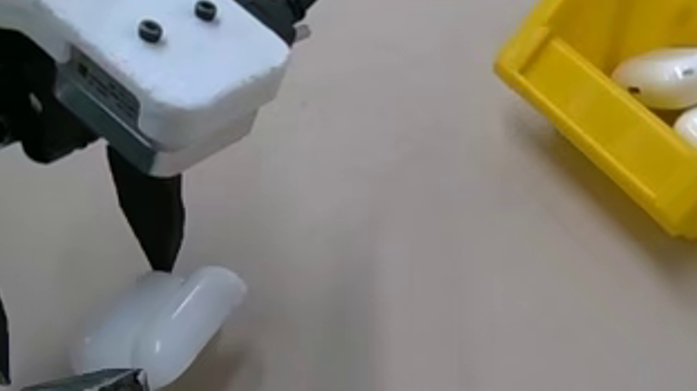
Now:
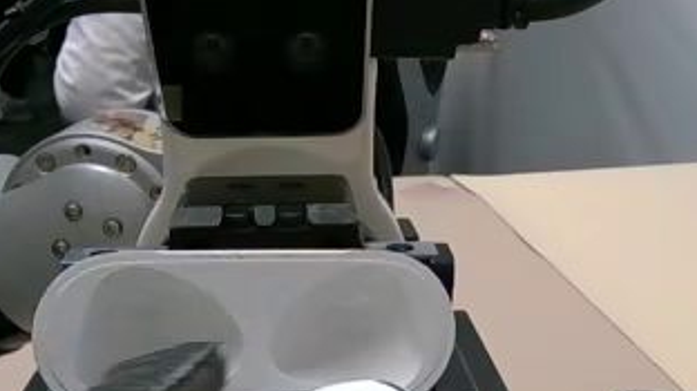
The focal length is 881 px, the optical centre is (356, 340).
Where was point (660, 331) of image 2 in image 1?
out of view
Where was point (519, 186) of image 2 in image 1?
out of view
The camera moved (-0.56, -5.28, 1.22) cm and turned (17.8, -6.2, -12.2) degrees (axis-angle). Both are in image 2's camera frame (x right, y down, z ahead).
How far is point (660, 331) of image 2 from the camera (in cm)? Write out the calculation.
Same point in image 1: out of view, so can't triangulate
Depth by eye: about 54.9 cm
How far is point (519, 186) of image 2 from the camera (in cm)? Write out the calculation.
Same point in image 1: out of view, so can't triangulate
Depth by eye: about 75.7 cm
